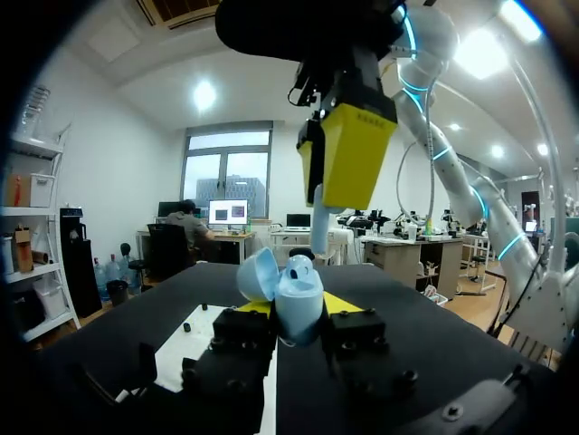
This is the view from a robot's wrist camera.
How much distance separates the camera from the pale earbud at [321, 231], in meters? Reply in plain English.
Around 0.08 m.
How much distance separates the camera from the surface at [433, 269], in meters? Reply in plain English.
Around 1.38 m.
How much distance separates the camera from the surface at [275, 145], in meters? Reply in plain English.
Around 2.77 m.
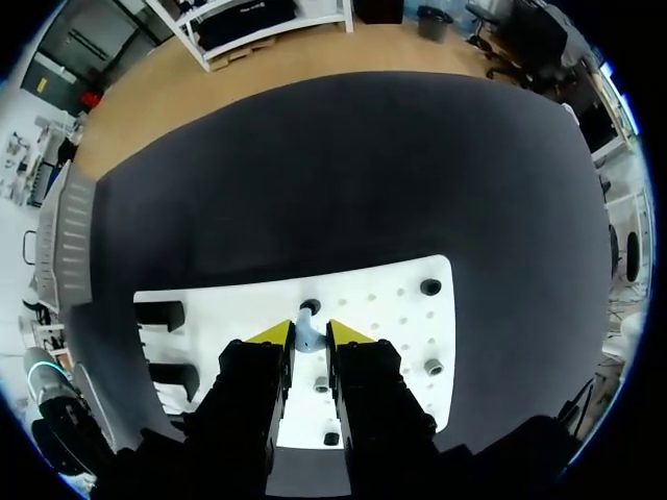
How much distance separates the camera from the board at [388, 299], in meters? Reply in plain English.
Around 0.14 m.
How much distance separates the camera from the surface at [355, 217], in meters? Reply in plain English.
Around 0.15 m.
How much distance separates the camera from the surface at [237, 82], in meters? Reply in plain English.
Around 1.10 m.
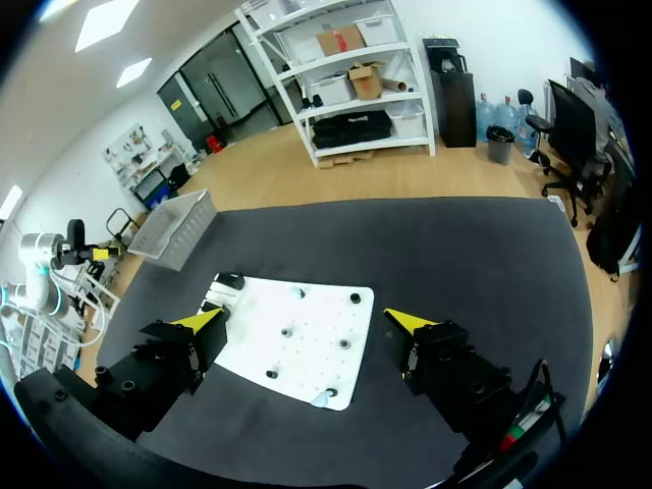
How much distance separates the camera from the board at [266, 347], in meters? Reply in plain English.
Around 0.26 m.
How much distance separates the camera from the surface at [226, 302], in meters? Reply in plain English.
Around 0.34 m.
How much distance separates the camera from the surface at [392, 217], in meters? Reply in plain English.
Around 0.34 m.
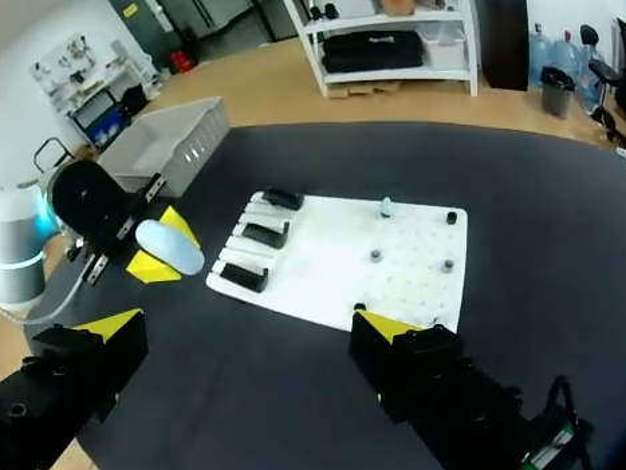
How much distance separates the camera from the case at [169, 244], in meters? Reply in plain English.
Around 0.18 m.
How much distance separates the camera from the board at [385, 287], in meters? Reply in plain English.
Around 0.28 m.
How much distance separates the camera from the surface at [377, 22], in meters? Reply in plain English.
Around 1.33 m.
